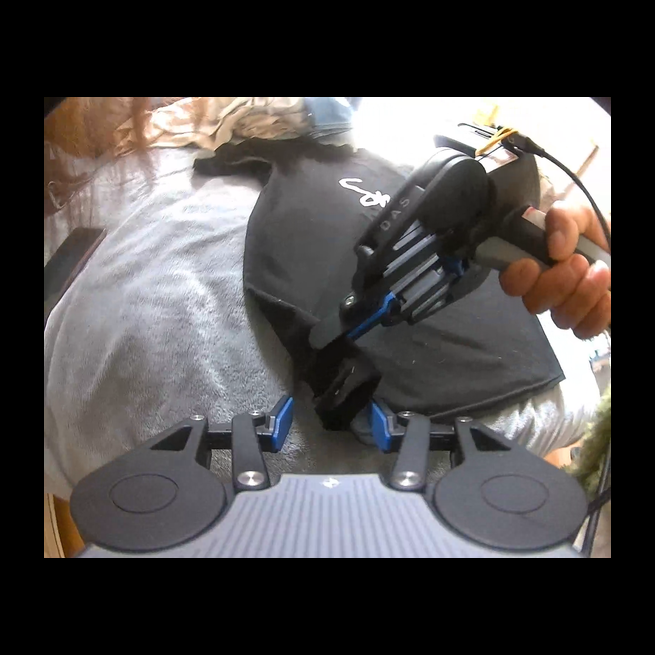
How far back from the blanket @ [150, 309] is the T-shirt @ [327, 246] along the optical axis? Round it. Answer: 9 cm.
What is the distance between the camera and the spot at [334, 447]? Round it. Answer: Roughly 20 cm from the viewpoint.
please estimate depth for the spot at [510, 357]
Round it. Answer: Depth: 29 cm.
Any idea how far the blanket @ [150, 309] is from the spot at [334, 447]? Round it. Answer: 20 cm or so.
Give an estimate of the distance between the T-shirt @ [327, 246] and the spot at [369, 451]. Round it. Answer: approx 22 cm
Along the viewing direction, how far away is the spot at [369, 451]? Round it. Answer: That's 20 cm.
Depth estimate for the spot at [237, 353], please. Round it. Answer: 21 cm.
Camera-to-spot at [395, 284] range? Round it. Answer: I'd say 16 cm.
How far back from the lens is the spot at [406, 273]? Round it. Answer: Roughly 15 cm from the viewpoint.
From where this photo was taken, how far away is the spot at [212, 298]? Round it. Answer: Approximately 22 cm.
